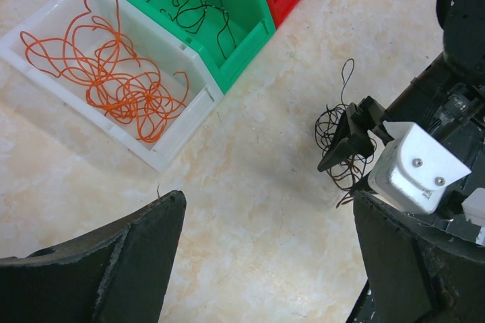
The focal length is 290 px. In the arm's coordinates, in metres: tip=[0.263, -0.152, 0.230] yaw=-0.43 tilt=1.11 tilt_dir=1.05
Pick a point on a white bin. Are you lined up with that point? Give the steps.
White bin: pixel (159, 47)
Spot straight below the gripper: (237, 218)
Gap right in the picture ≈ -0.096 m
Gap up in the picture ≈ 0.181 m
Picture right, in the arm's axes = (cos(yaw), sin(yaw)) = (cos(-0.43), sin(-0.43)) = (0.909, -0.417)
Picture up, in the arm's axes = (-sin(yaw), cos(yaw)) = (0.417, 0.909)
Move = gap right · picture right + gap up · picture up = -0.096 · (0.909, -0.417) + 0.181 · (0.417, 0.909) = (-0.012, 0.205) m
New position = tip + move = (0.263, -0.152) + (-0.012, 0.205) = (0.251, 0.053) m
Length of the move = √((-0.012)² + 0.205²) = 0.205 m
Lined up (within 0.02 m)? 0.205 ≥ 0.02, so no
